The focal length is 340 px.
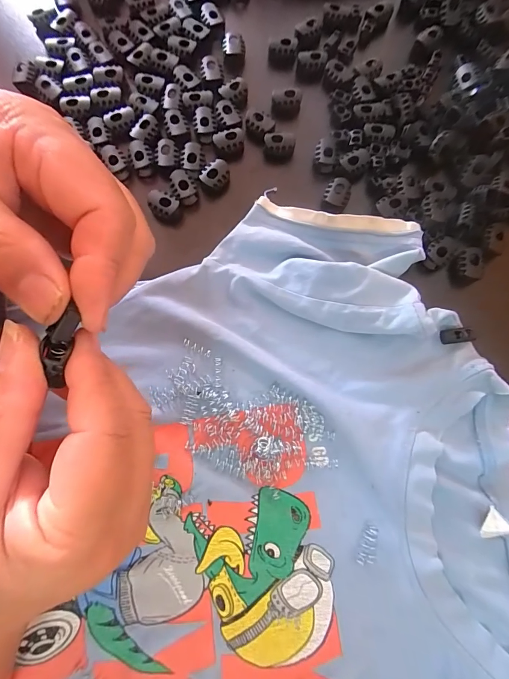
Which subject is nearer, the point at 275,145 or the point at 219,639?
the point at 219,639

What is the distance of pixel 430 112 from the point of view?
0.239 metres

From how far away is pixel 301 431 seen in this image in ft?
0.642

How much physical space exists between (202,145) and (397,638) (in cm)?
31.6

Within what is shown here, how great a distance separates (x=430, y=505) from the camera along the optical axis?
0.604ft

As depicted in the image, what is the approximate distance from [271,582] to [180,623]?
5.2cm

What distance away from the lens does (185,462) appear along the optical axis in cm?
19.1

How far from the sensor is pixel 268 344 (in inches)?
8.31

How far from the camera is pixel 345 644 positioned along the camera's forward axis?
0.575 ft

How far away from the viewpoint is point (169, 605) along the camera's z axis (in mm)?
179

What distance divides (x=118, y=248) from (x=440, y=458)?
0.653 feet

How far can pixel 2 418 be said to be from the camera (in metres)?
0.108

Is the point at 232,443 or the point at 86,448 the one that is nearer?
the point at 86,448

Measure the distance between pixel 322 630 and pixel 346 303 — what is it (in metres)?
0.178

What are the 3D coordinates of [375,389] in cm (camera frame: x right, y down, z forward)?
(7.3, 3.0, 20.3)

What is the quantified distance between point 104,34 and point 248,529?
36.1cm

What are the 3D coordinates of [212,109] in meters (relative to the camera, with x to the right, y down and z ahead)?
(-0.030, -0.163, 0.239)

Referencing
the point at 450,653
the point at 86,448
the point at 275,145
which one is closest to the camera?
the point at 86,448

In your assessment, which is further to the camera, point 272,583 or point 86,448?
point 272,583

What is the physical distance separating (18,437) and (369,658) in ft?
0.655

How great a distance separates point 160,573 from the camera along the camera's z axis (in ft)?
0.594

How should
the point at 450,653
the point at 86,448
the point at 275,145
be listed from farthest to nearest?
the point at 275,145
the point at 450,653
the point at 86,448

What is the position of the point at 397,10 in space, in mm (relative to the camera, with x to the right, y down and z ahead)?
(115, -264, 270)
